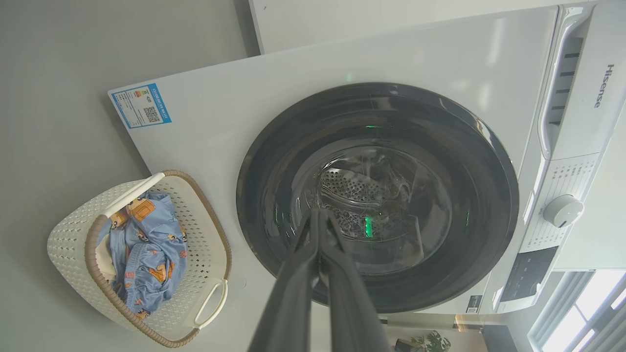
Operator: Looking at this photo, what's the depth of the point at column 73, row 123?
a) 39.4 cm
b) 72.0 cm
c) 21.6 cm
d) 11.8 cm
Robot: a) 39.4 cm
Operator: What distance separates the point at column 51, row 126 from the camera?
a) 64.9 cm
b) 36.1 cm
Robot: b) 36.1 cm
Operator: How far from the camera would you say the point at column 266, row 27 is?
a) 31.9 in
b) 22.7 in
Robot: a) 31.9 in
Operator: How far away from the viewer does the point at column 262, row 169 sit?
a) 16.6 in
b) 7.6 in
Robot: a) 16.6 in
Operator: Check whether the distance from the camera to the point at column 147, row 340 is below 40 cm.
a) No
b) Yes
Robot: a) No
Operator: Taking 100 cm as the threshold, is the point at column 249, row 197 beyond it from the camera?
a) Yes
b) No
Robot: b) No
